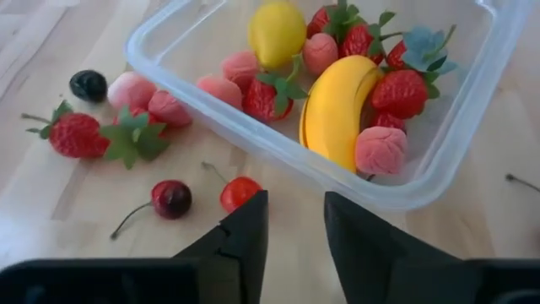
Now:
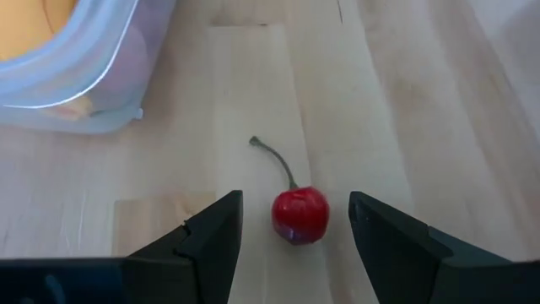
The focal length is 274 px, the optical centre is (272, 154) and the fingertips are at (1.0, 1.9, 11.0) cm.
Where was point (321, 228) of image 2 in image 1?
out of view
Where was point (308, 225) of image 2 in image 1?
out of view
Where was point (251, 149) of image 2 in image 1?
[509, 183]
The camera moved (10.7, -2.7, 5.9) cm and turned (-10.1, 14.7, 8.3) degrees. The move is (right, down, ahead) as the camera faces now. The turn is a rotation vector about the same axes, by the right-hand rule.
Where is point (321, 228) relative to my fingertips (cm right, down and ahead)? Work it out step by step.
Match in image 1: out of view, so can't triangulate
Depth by eye ≈ 10.9 cm
Right of the camera = (x − centre x) × depth / focal length = (321 − 272) × 10.9 / 274 = 1.9 cm
Down from the camera = (y − centre y) × depth / focal length = (228 − 154) × 10.9 / 274 = 2.9 cm
From the fingertips = (right, down, depth) − fingertips = (1.9, 2.9, 10.9) − (1.0, 1.9, 11.0) = (0.9, 1.0, -0.1) cm
Is that point where the fingertips would close? yes
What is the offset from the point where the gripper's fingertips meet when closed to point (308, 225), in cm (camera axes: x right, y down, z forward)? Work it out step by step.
Match in image 1: out of view, so can't triangulate
Depth by eye ≈ 10.8 cm
Right of the camera = (x − centre x) × depth / focal length = (308 − 272) × 10.8 / 274 = 1.4 cm
Down from the camera = (y − centre y) × depth / focal length = (225 − 154) × 10.8 / 274 = 2.8 cm
From the fingertips = (right, down, depth) − fingertips = (1.4, 2.8, 10.8) − (1.0, 1.9, 11.0) = (0.4, 0.9, -0.2) cm
Is that point where the fingertips would close? yes
